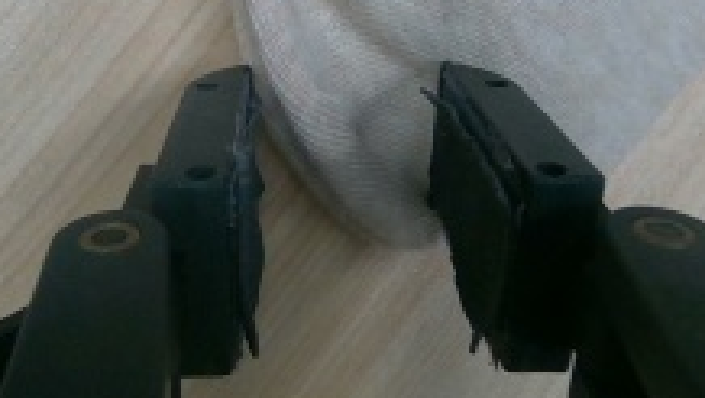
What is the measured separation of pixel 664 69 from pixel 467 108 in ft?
0.175

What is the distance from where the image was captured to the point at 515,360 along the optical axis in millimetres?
83

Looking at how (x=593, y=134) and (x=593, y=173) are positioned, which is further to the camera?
(x=593, y=134)

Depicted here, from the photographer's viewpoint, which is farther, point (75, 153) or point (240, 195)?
point (75, 153)

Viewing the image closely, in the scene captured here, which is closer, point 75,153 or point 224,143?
point 224,143

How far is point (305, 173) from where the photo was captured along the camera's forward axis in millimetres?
100

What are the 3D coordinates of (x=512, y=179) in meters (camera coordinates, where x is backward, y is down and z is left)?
(-0.077, -0.002, -0.017)

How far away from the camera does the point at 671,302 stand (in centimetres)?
6.5

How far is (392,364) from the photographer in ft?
0.404

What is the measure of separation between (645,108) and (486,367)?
53 mm

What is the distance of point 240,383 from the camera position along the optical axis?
11.8cm

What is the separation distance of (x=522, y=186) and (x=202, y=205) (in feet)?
0.110

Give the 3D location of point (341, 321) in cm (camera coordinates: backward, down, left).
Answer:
(-12.0, 2.0, 0.2)

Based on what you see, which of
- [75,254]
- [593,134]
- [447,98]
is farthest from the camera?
[593,134]

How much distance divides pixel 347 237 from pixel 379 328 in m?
0.017

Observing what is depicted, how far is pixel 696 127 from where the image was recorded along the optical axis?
0.419 ft

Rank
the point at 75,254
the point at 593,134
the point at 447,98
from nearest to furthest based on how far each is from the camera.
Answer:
the point at 75,254
the point at 447,98
the point at 593,134

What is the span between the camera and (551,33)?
11.0cm

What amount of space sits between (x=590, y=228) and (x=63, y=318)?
2.11 inches

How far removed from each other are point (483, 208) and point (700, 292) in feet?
0.077

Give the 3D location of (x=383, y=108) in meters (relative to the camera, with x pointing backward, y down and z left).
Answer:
(-0.100, -0.013, -0.004)

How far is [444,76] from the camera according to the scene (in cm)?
9.8

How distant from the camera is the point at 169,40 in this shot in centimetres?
10.5
